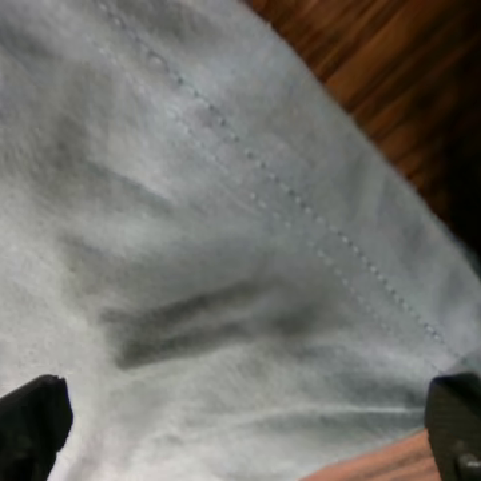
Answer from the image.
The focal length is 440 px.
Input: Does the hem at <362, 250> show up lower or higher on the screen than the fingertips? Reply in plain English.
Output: In the camera image, the hem at <362, 250> appears higher than the fingertips.
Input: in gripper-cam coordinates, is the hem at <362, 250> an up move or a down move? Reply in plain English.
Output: Up in the wrist-cam view.
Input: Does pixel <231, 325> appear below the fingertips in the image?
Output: No.
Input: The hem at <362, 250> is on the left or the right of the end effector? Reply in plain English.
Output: The hem at <362, 250>? right.
